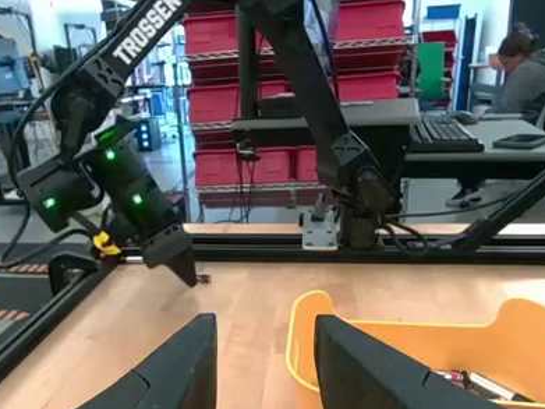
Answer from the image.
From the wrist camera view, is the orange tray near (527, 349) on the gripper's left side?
No
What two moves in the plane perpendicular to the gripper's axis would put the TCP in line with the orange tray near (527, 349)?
Right by 22.6cm, then down by 13.9cm
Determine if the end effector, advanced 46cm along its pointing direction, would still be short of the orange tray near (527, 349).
No
